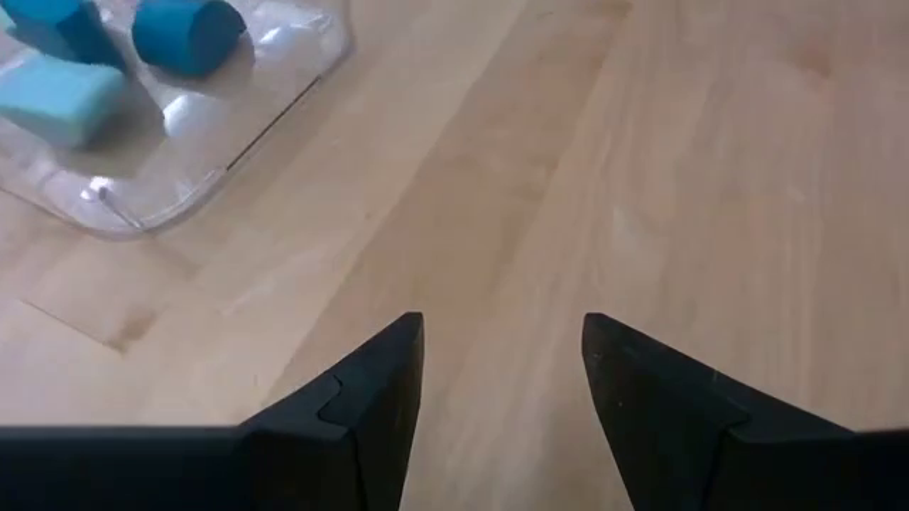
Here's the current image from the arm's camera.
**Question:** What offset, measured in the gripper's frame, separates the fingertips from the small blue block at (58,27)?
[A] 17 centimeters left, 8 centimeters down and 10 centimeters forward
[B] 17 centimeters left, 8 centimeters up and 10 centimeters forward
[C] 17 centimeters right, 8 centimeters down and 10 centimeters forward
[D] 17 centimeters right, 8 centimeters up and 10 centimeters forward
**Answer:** B

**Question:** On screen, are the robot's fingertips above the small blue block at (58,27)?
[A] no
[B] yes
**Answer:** A

